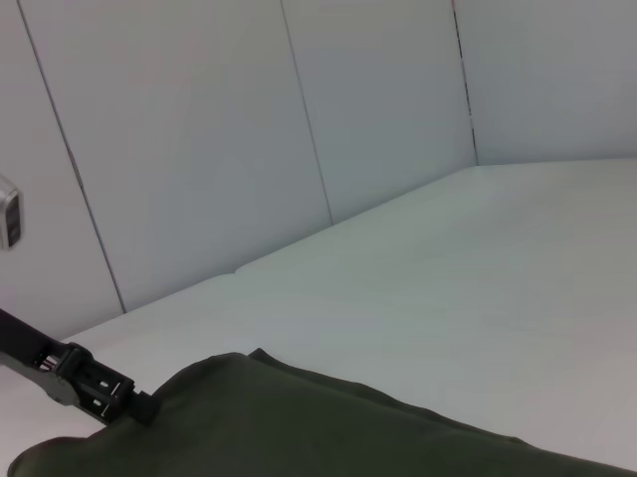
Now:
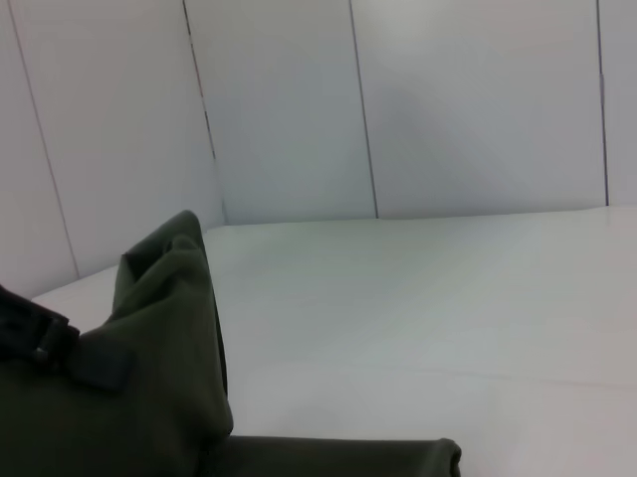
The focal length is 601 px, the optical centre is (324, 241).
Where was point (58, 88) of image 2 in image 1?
[312, 31]
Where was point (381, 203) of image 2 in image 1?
out of view
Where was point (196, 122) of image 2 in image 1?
[447, 53]
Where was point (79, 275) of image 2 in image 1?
[333, 221]
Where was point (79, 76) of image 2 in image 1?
[332, 15]
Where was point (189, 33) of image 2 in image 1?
out of view
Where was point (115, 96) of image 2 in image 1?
[367, 33]
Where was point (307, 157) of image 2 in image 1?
[580, 84]
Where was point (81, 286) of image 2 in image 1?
[336, 232]
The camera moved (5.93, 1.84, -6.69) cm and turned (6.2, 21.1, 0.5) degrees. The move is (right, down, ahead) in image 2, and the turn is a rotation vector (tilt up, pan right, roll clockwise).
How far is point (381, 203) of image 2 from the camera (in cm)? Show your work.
In image 1: out of view, so can't triangulate
Depth by eye ~ 112.4 cm
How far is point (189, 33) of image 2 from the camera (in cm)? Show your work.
In image 1: out of view, so can't triangulate
Depth by eye ~ 124.6 cm
